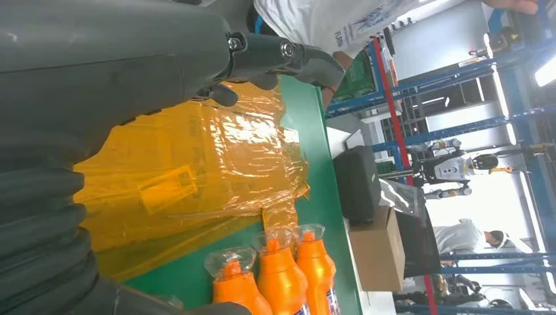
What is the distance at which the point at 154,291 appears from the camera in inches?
11.02

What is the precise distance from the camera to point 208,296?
341 mm

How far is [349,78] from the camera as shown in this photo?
2.566 m
